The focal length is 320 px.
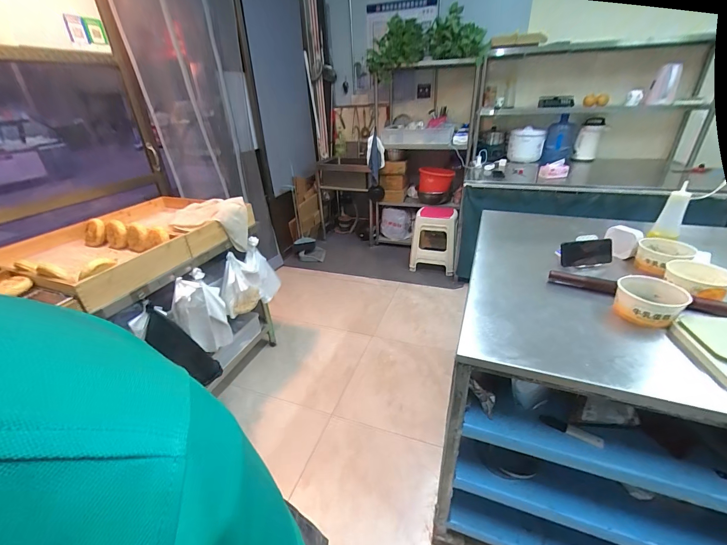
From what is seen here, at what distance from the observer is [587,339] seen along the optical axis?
2.339 feet

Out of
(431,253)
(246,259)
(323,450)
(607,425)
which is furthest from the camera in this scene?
(431,253)

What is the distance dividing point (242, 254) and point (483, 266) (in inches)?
44.61

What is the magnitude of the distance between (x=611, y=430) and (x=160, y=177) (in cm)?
249.1

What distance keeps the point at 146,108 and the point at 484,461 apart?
2365 mm

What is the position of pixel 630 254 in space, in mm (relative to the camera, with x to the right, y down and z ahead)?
(847, -56, 1022)

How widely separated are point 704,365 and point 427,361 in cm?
130.7

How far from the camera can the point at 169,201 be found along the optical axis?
1.93 m

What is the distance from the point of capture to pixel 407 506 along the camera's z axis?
1213 millimetres

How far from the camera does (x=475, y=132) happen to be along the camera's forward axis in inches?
97.59

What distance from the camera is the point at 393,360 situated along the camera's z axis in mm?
1905

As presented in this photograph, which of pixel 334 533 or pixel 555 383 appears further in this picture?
pixel 334 533

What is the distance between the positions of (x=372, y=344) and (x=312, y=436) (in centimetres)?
66.9

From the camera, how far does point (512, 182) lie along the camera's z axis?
2352 millimetres

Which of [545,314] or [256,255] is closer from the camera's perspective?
[545,314]

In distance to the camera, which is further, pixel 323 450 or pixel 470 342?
pixel 323 450

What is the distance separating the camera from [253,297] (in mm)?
1616

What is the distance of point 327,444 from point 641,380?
120.3 cm

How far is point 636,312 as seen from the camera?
74.2 centimetres

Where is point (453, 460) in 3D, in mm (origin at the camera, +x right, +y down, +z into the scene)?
(243, 505, 867)

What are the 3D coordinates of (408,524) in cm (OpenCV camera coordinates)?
(16.2, 90.6, 115.7)

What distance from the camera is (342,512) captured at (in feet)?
3.91

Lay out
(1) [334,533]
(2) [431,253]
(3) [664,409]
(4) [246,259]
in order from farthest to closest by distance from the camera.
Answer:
(2) [431,253], (4) [246,259], (1) [334,533], (3) [664,409]
